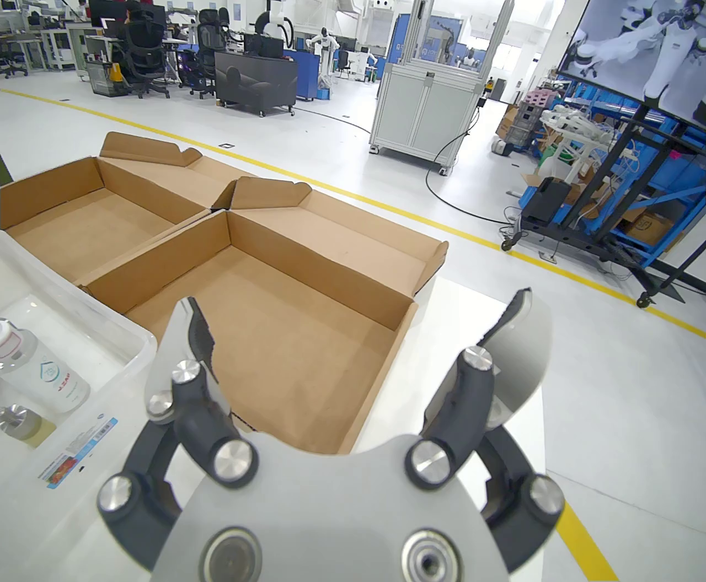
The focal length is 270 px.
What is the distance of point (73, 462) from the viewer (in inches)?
7.00

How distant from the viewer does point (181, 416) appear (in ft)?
0.228

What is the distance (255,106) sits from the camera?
10.465ft

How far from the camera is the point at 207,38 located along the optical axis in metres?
3.049

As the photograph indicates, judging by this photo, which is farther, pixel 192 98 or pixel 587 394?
pixel 192 98

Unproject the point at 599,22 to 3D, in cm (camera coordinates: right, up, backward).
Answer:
(140.4, 141.6, -121.5)

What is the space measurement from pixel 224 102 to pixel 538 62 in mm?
5181

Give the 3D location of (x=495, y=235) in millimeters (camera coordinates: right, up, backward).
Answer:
(1099, 323, -1901)

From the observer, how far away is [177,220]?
466 mm

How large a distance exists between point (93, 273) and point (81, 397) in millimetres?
138

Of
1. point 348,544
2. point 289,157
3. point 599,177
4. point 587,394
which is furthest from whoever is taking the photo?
point 289,157

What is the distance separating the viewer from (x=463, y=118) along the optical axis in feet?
7.316

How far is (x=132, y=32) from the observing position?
8.699ft

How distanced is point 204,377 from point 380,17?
26.782 feet

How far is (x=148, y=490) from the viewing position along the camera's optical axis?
2.54 inches

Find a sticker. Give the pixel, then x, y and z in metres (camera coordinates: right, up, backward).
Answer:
[77, 452], at (-0.203, -0.131, -0.179)

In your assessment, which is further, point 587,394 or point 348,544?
point 587,394

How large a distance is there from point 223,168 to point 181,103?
143.25 inches
